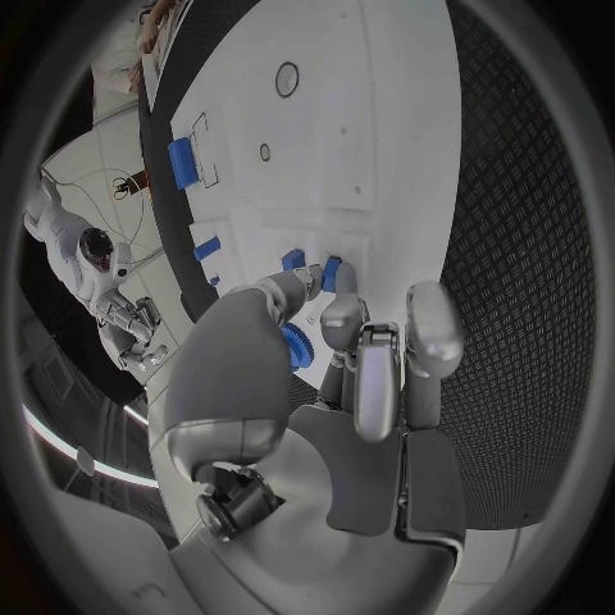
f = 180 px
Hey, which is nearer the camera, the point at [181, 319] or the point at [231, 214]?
the point at [231, 214]
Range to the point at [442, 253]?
approximately 85 mm
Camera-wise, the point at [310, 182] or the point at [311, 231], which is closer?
the point at [310, 182]
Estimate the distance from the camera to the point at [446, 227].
approximately 77 mm
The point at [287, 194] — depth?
approximately 124 mm
